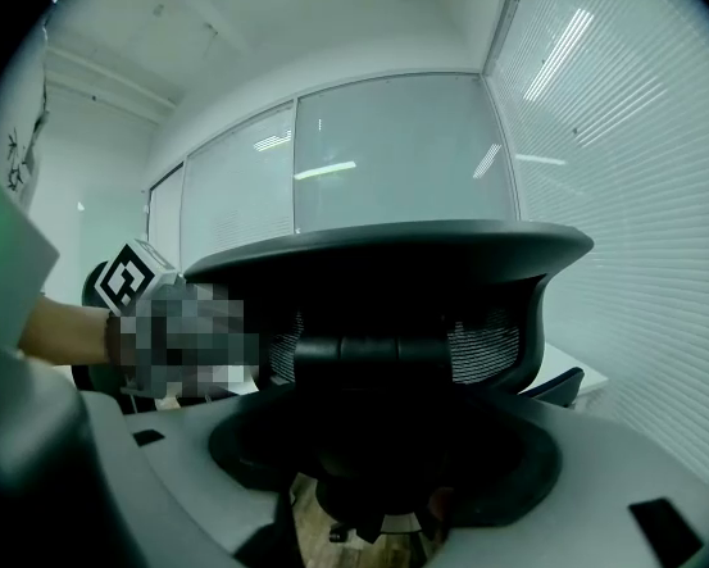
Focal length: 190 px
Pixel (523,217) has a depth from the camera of 76 centimetres.
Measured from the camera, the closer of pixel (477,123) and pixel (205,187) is pixel (477,123).
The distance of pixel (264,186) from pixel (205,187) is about 71 centimetres.
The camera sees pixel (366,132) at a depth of 99 centimetres.
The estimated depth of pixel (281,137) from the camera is 113 centimetres.
